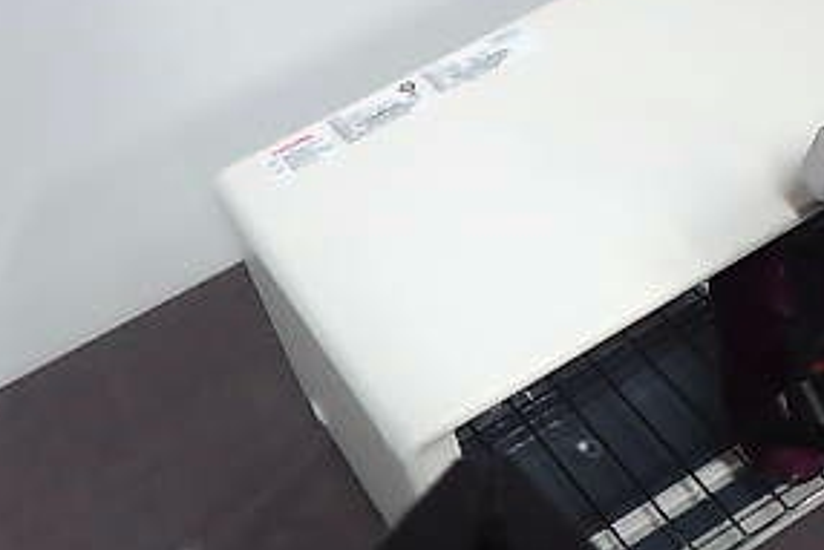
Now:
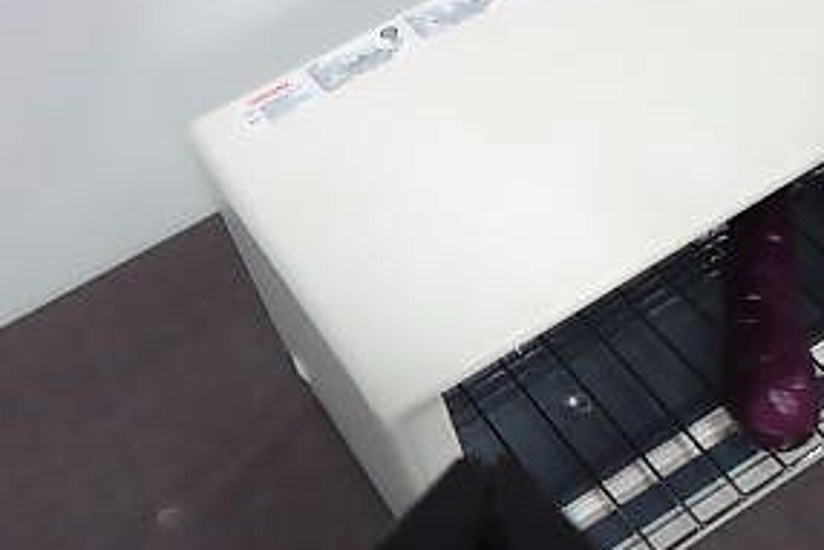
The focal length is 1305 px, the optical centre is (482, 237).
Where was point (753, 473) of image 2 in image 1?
[757, 516]
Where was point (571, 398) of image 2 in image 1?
[582, 443]
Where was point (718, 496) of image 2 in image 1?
[723, 538]
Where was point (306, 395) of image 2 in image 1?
[324, 440]
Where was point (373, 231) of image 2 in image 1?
[389, 277]
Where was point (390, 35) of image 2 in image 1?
[408, 90]
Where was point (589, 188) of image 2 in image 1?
[597, 236]
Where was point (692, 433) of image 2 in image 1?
[699, 477]
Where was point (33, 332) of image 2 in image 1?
[58, 378]
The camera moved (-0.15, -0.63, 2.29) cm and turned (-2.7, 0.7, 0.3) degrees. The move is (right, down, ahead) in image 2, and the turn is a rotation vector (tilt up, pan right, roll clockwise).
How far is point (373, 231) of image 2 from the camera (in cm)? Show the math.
Same point in image 1: (389, 277)
Lens distortion: small
Corrected for the turn = (389, 277) rotated by (2.7, -0.7, -0.3) degrees = (373, 216)
Shift in y = 216 - 231 = -15 px
Pixels from centre = 216 - 237 = -21 px
Depth = (focal length * move down - pixels from centre * move ahead) / shift = (1305 * (-0.63) - (-21) * 2.29) / (-15) = (-822.15 - (-48.09)) / (-15) = -774.06 / (-15) = 51.6 cm
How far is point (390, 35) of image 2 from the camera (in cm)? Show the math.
Same point in image 1: (408, 90)
Lens distortion: small
Corrected for the turn = (408, 90) rotated by (2.7, -0.7, -0.3) degrees = (391, 28)
Shift in y = 28 - 35 = -7 px, too small to triangulate
Estimated depth ≈ 60.6 cm
